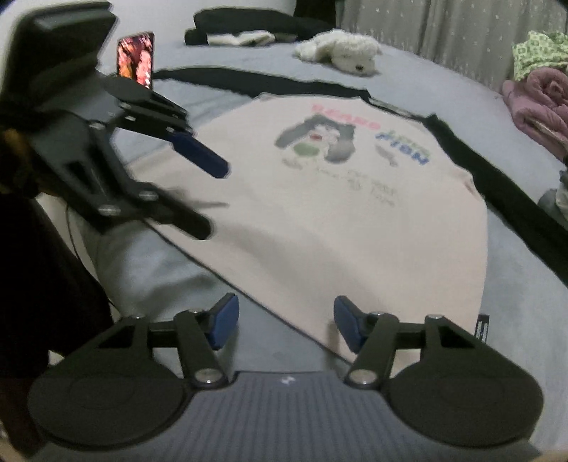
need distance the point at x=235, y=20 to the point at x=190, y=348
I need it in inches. 44.8 in.
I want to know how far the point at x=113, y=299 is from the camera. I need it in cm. 18.5 cm.
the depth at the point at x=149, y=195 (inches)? 5.3 in.
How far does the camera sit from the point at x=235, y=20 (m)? 0.768 m.
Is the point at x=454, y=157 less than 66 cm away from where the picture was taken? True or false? True.
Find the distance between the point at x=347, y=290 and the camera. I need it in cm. 18.6 cm.
